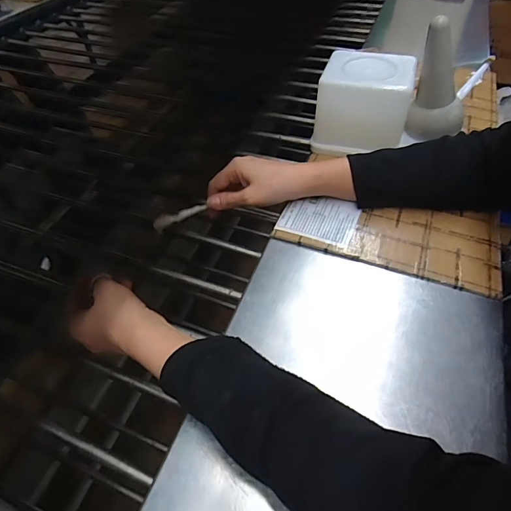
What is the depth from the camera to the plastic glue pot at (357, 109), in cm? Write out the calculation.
Edges: (363, 51), (363, 153)
Actual size parallel to the image plane ≈ 13.3 cm
Apparent size = 153 − 51 = 102 px
Focal length ≈ 380 px
Distance = focal length × actual size ÷ apparent size = 380 × 13.3 ÷ 102 = 49.5 cm
